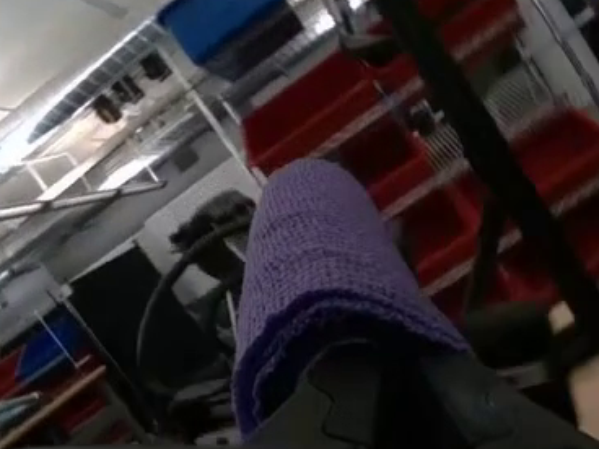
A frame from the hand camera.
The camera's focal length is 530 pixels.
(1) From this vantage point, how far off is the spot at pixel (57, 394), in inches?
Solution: 148.4 in.
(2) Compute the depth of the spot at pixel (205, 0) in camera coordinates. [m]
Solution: 1.849 m.
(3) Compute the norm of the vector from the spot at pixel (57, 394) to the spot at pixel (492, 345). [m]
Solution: 4.120 m.
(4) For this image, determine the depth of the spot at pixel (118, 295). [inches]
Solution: 184.8 in.
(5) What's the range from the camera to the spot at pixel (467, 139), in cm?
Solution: 57.8 cm.
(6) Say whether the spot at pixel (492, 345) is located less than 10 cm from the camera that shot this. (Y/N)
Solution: N.
